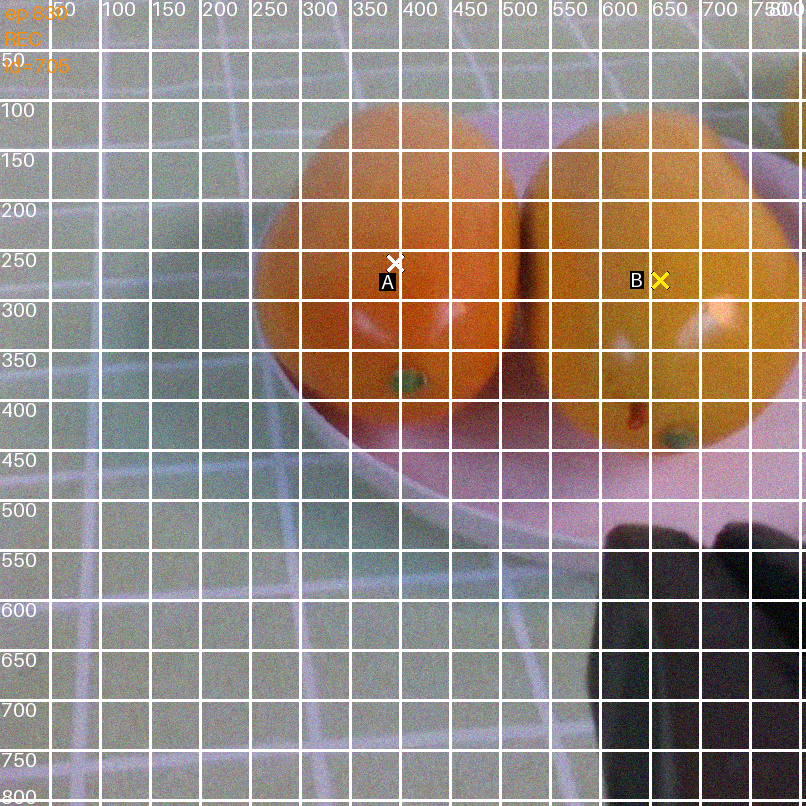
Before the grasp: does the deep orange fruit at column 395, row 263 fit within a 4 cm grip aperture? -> No.
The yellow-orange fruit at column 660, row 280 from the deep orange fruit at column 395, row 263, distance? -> About 5.8 cm.
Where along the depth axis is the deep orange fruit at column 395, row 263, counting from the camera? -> About 25.6 cm.
